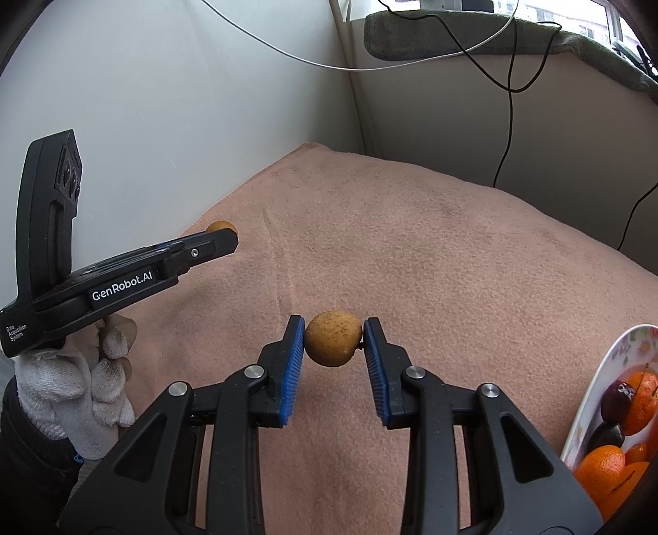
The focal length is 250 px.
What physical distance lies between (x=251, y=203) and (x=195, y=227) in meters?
0.075

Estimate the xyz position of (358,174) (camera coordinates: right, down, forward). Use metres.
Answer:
(0.031, -0.097, 0.272)

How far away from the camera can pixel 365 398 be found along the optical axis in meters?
0.128

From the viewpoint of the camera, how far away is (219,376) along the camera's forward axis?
0.153 meters

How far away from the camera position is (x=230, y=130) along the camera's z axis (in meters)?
0.263

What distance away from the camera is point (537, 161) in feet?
0.782

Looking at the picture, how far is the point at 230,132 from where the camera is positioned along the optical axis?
0.263m

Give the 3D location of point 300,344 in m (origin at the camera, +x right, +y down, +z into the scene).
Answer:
(-0.013, 0.036, 0.105)

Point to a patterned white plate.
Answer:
(617, 362)

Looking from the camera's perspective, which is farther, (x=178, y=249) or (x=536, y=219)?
(x=536, y=219)

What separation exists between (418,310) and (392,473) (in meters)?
0.102

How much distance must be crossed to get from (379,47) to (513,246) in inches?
13.35

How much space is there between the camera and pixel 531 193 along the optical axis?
0.273 m

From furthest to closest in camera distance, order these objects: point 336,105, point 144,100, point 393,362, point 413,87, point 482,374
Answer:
point 336,105, point 413,87, point 144,100, point 482,374, point 393,362

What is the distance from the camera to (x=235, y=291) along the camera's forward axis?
8.02 inches

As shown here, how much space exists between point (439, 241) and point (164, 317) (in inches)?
9.95

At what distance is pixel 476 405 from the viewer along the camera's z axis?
62 mm

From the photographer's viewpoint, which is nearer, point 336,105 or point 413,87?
point 413,87
